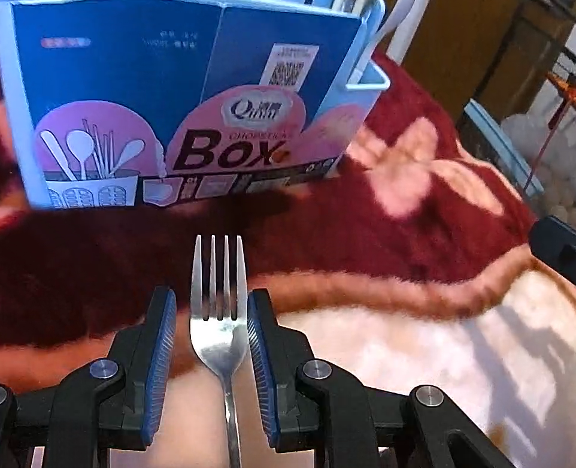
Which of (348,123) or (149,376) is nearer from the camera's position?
(149,376)

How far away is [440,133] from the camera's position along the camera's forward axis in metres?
0.346

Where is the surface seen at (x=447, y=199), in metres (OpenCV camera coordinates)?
(0.120, -0.023, 0.256)

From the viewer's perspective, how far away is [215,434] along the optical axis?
11.8cm

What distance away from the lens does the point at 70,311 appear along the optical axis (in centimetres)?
12.4

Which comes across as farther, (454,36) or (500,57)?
(454,36)

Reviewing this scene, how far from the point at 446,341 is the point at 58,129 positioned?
0.206 meters

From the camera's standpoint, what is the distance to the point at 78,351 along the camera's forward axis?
0.382 feet

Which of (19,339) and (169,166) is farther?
(169,166)

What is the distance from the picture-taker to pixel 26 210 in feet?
0.468

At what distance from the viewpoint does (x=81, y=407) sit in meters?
0.060

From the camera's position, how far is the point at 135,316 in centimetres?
13.4

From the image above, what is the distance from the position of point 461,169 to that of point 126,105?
27.2 cm

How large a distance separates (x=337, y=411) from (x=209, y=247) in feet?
0.323

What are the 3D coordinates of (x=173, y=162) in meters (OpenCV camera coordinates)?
(-0.048, -0.031, 0.150)

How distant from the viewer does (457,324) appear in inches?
7.42

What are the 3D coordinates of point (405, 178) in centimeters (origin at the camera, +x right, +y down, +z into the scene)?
(8.5, -3.7, 25.3)

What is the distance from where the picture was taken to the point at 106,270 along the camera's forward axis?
0.462ft

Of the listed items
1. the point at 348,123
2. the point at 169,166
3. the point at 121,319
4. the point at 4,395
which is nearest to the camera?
the point at 4,395

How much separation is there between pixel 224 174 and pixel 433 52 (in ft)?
4.051

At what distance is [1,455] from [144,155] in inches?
4.87

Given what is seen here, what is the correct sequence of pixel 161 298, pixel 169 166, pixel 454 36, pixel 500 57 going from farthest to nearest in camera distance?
pixel 454 36 > pixel 500 57 > pixel 169 166 > pixel 161 298

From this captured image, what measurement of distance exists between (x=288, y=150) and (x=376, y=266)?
0.252ft
